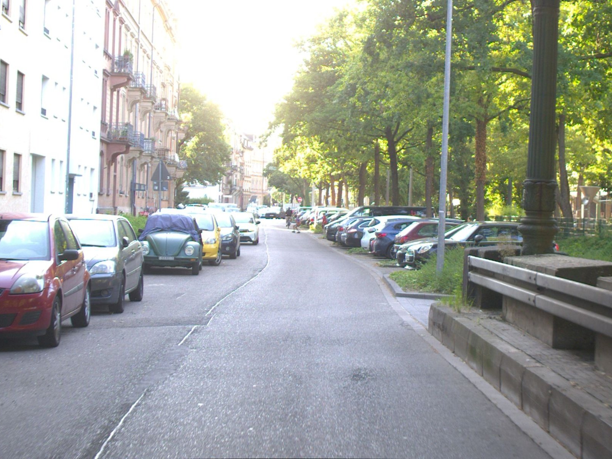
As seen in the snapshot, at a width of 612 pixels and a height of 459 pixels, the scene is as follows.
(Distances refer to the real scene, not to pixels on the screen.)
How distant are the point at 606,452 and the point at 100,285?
10428 mm

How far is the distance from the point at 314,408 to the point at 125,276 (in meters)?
9.18

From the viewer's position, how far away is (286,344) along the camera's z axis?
15.3m

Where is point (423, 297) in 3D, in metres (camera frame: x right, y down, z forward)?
(2.07, 1.19, 23.24)

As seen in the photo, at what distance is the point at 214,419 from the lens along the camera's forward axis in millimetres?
9693

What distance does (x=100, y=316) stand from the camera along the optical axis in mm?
16859

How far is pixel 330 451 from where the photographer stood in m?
8.38

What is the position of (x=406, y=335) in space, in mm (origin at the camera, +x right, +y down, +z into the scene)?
(1262, 1327, 16588)

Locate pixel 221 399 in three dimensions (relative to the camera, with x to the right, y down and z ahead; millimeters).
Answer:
(-685, 1372, 10651)

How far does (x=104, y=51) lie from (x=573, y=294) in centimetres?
5314

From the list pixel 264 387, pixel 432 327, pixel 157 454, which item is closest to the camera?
pixel 157 454

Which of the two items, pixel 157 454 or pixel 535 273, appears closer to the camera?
pixel 157 454

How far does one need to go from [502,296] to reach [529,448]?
22.5 ft

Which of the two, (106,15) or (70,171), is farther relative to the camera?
(106,15)

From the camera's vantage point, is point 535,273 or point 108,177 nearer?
point 535,273

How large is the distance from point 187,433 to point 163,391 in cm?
219

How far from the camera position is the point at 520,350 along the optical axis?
37.9 ft

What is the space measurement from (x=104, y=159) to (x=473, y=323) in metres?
50.1

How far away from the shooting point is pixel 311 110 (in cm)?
6358

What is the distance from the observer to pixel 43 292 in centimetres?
1403

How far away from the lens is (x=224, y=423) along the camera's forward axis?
31.0ft

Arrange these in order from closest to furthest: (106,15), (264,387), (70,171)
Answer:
(264,387) → (70,171) → (106,15)

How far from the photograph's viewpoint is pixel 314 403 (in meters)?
10.5
